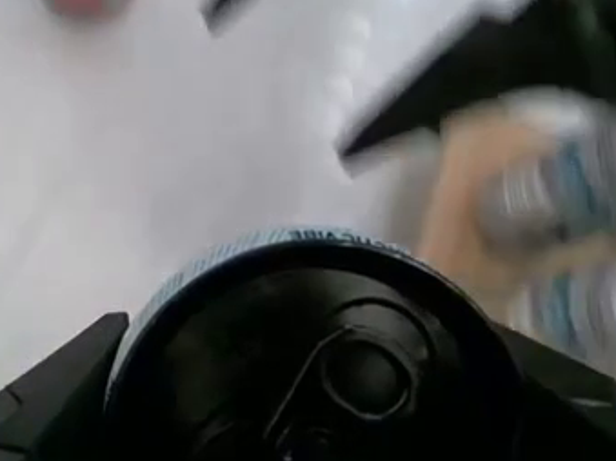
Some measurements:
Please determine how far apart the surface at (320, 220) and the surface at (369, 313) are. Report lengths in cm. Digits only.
30
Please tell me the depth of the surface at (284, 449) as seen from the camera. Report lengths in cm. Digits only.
8
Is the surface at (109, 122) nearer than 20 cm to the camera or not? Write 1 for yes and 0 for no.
0
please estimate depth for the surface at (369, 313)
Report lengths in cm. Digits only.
9
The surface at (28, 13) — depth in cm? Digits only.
37
